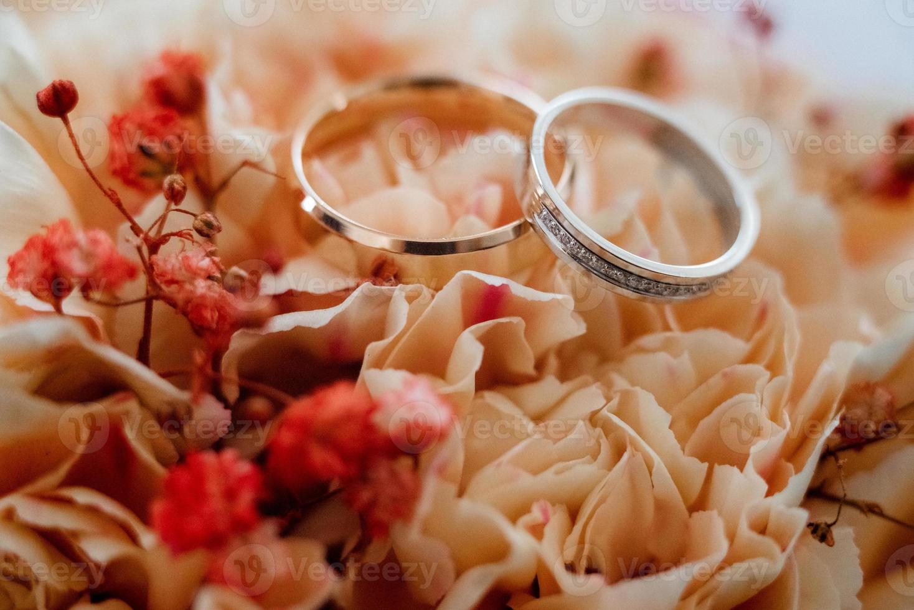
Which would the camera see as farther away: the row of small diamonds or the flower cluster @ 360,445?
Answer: the row of small diamonds
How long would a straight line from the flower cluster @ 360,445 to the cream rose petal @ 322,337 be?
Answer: 14mm
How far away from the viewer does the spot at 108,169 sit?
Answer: 94mm
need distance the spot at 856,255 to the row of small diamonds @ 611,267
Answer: 30mm
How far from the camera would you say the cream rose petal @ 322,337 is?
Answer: 85mm
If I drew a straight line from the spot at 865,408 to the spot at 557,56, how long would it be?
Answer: 53mm
